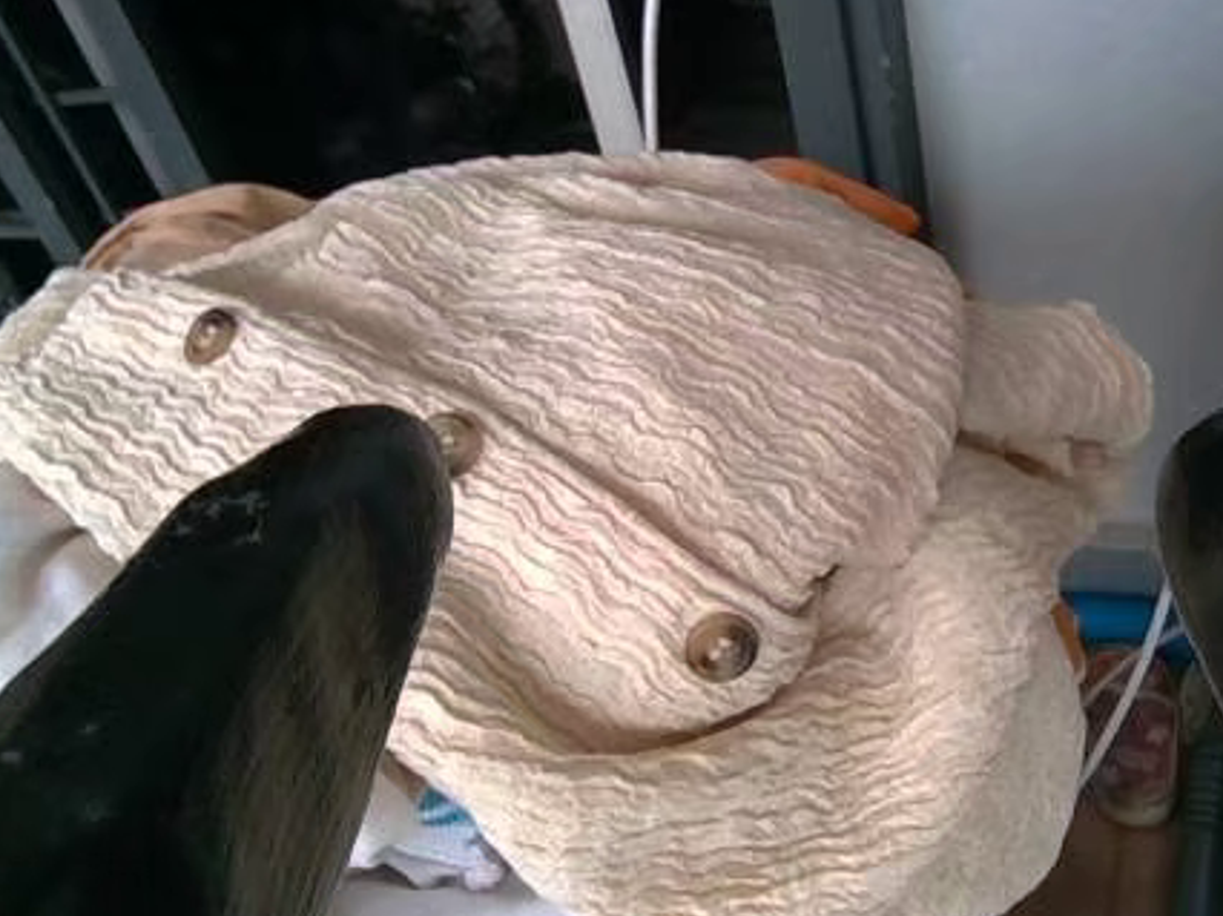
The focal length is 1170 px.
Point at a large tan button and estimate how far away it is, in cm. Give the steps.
Pixel: (724, 644)
Endpoints: (687, 647), (759, 647)
Size in the image = 759 − 687 = 72 px
True size ≈ 1.2 cm
Distance = focal length × true size ÷ size in the image = 1170 × 1.2 ÷ 72 = 19.5 cm
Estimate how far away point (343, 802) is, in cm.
8.1
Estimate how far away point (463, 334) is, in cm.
22.2
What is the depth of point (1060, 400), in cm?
26.3
